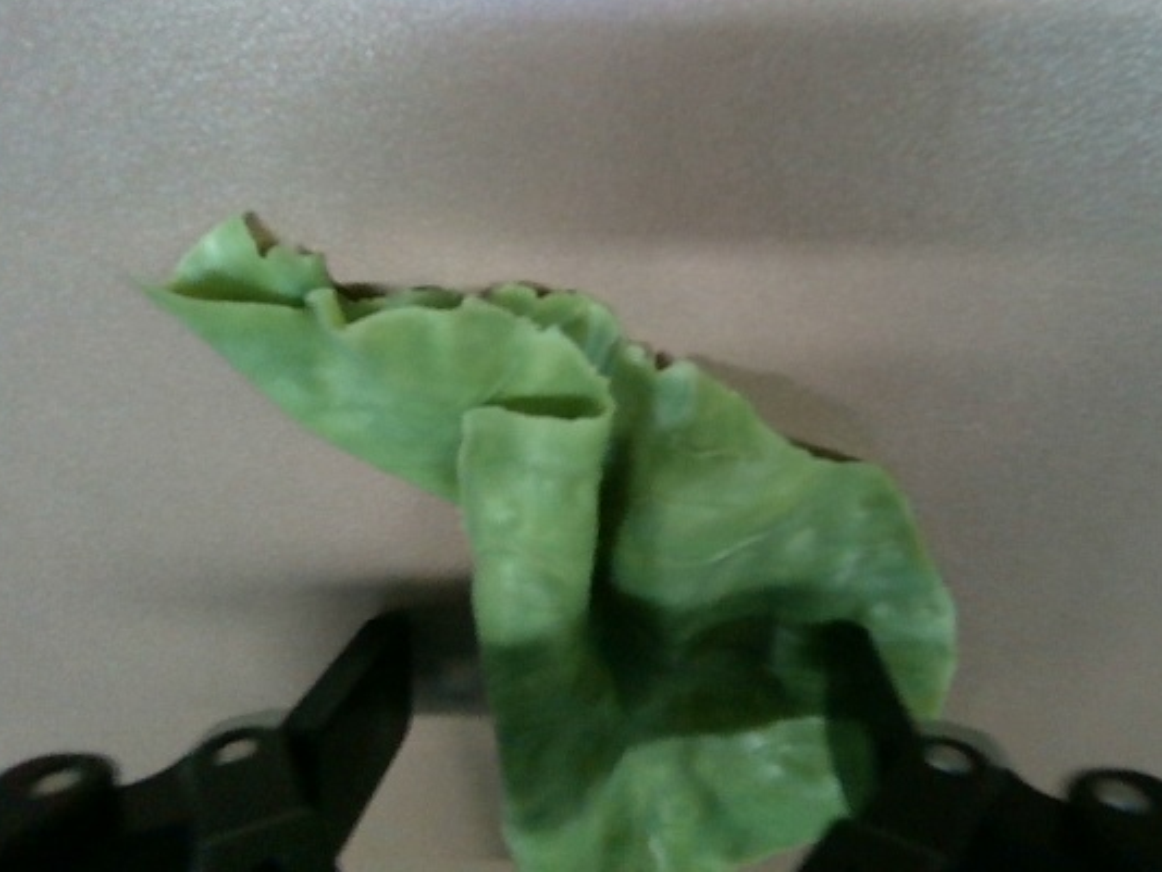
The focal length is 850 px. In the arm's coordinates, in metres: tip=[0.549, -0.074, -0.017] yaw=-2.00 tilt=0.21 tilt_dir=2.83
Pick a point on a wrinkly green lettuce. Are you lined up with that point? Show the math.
Wrinkly green lettuce: at (621, 546)
Spot straight below the gripper: (617, 678)
Offset right in the picture ≈ 0.004 m
Offset up in the picture ≈ 0.042 m
Picture right, in the arm's axes = (cos(yaw), sin(yaw)) = (cos(-2.00), sin(-2.00)) = (-0.416, -0.909)
Picture up, in the arm's axes = (-sin(yaw), cos(yaw)) = (0.909, -0.416)
Move = offset right × picture right + offset up × picture up = 0.004 × (-0.416, -0.909) + 0.042 × (0.909, -0.416) = (0.037, -0.021) m
New position = tip + move = (0.549, -0.074) + (0.037, -0.021) = (0.586, -0.095) m
Length of the move = √(0.037² + (-0.021)²) = 0.043 m
Lined up (within 0.02 m)? 0.043 ≥ 0.02, so no
